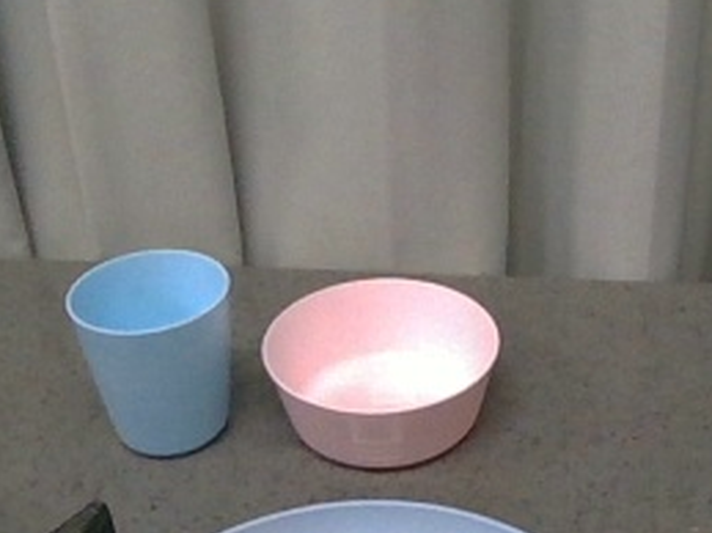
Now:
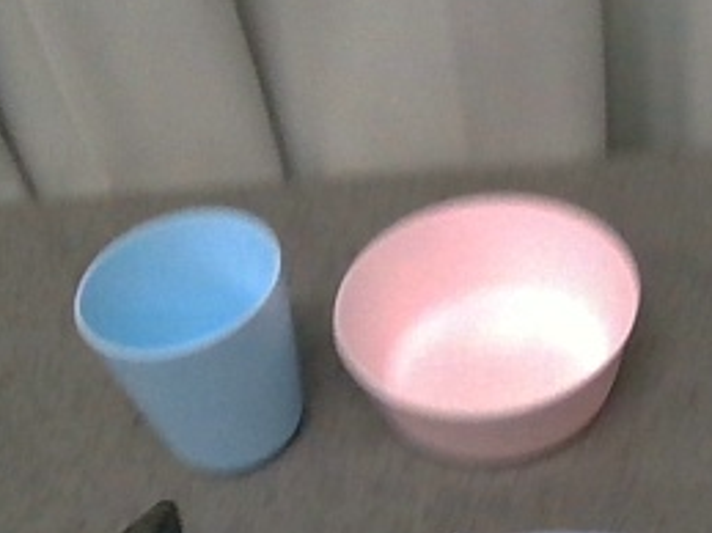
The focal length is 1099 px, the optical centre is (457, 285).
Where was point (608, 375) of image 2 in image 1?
[471, 407]
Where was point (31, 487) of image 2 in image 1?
out of view
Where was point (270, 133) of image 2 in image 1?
[236, 224]
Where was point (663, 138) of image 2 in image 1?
[552, 269]
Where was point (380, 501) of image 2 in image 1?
[278, 486]
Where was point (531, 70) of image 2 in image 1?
[448, 196]
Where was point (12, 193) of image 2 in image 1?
[17, 250]
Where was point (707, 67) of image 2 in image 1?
[587, 212]
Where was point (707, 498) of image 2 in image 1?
[532, 507]
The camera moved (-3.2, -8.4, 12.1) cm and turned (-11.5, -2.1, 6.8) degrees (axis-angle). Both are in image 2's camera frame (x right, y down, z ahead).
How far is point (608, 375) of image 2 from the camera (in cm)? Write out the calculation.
In image 1: (471, 407)
Lens distortion: small
With the camera's turn undone = (471, 407) rotated by (11.5, 2.1, -6.8) degrees = (513, 181)
Parallax in y = 181 - 375 = -194 px
Pixels from centre = 181 - 285 = -104 px
Depth = (focal length · move down - pixels from centre · move ahead) / parallax = (1099 · (-8.4) - (-104) · 12.1) / (-194) = (-9231.6 - (-1258.4)) / (-194) = -7973.2 / (-194) = 41.1 cm
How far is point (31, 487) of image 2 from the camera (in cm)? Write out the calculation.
In image 1: out of view, so can't triangulate
Estimated depth ≈ 44.9 cm
